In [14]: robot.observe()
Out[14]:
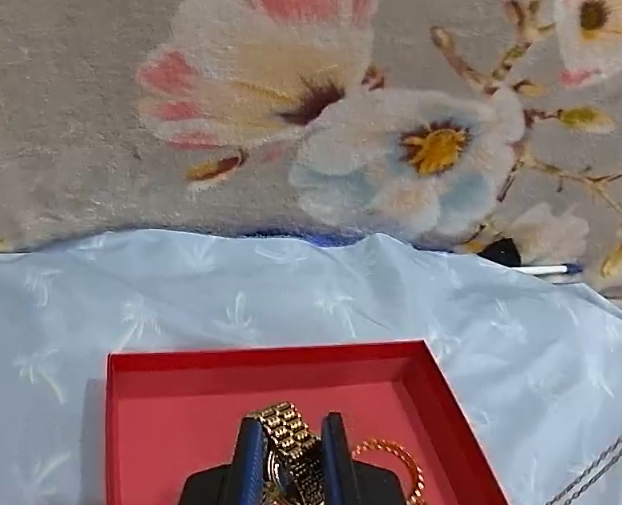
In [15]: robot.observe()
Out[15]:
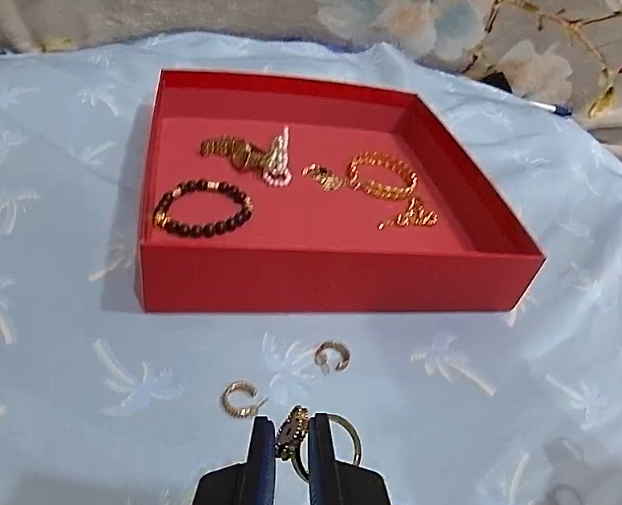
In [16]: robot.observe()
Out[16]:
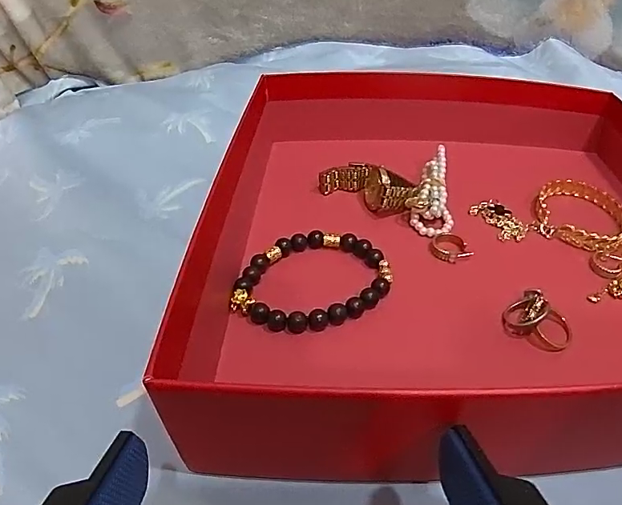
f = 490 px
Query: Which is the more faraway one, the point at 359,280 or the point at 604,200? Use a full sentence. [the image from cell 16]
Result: Comparing the point at 359,280 with the point at 604,200, the object at greater depth is the point at 604,200.
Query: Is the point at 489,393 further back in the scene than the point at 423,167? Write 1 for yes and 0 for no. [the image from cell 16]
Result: 0
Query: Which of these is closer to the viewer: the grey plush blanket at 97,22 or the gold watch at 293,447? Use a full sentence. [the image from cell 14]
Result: Out of the grey plush blanket at 97,22 and the gold watch at 293,447, closest to the camera is the gold watch.
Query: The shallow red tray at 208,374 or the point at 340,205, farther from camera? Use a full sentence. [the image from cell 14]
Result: Of the two, the shallow red tray at 208,374 and the point at 340,205, the farther is the point at 340,205.
